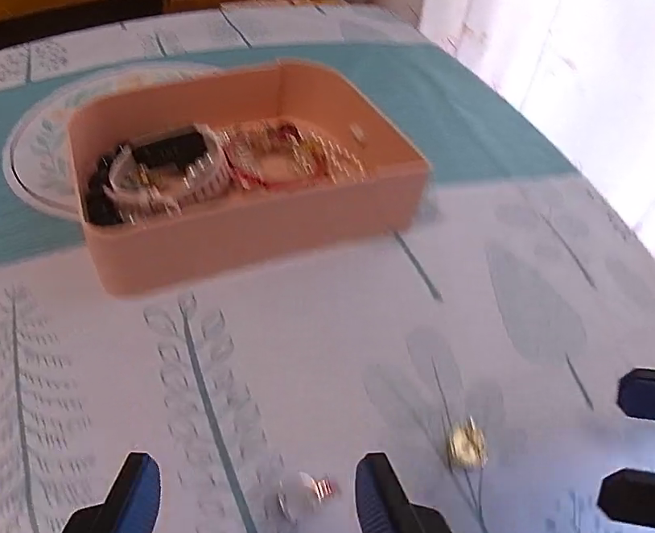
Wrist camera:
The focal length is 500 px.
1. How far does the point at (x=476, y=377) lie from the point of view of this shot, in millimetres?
Approximately 233 millimetres.
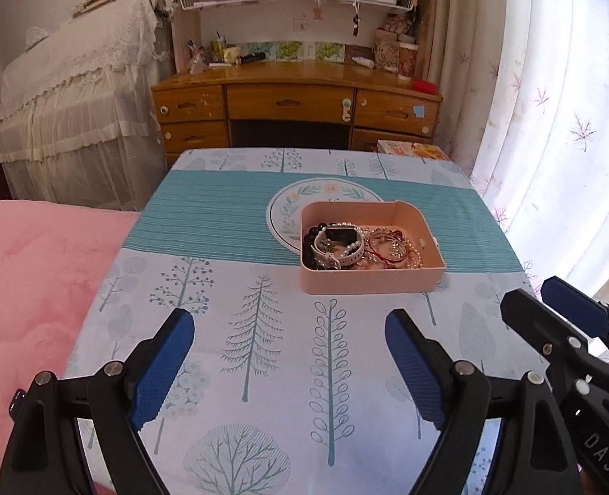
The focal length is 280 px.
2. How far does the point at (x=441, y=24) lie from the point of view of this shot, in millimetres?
Approximately 767 millimetres.
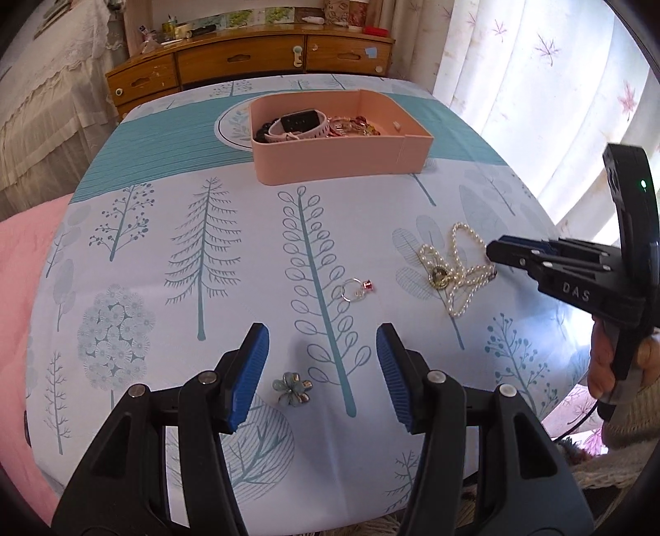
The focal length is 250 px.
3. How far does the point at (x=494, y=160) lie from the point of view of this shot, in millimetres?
Approximately 311 millimetres.
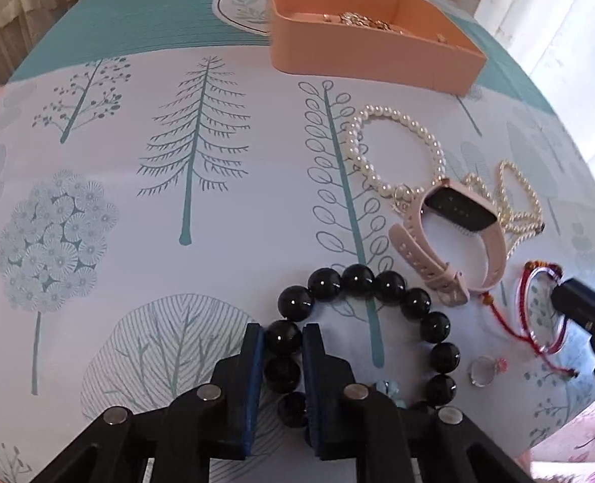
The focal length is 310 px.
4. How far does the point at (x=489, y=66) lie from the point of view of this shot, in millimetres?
Approximately 290 millimetres.
